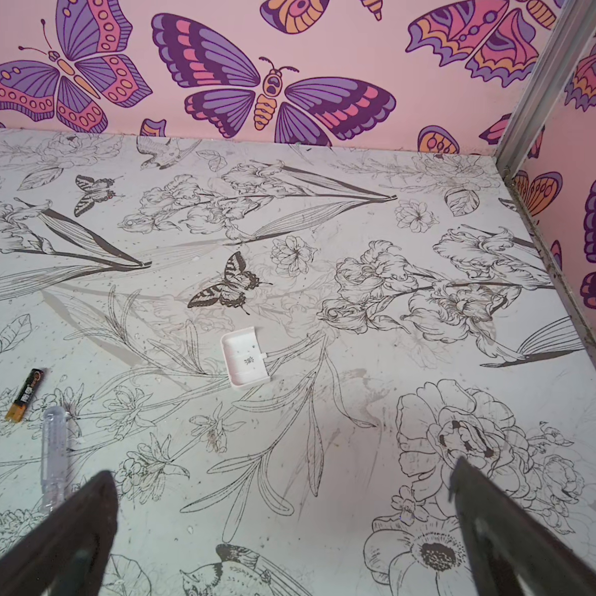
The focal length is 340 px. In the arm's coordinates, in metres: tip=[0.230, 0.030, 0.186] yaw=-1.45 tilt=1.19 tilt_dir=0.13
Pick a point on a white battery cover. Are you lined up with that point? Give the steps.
White battery cover: at (244, 357)
Spot straight below the gripper: (288, 564)
Gap right in the image ~ -0.040 m
Gap up in the image ~ 0.148 m
Image right, in the arm's axes = (cos(yaw), sin(yaw)) = (cos(-1.45), sin(-1.45)) = (0.121, -0.993)
Image up, in the arm's axes = (-sin(yaw), cos(yaw)) = (0.993, 0.121)
Move = gap right * image right + gap up * image up = -0.040 * (0.121, -0.993) + 0.148 * (0.993, 0.121) = (0.142, 0.058) m
New position = tip + move = (0.230, 0.030) + (0.142, 0.058) = (0.372, 0.088) m
Distance to move = sqrt(0.142**2 + 0.058**2) = 0.153 m
Lined up (within 0.02 m)? 0.153 >= 0.02, so no
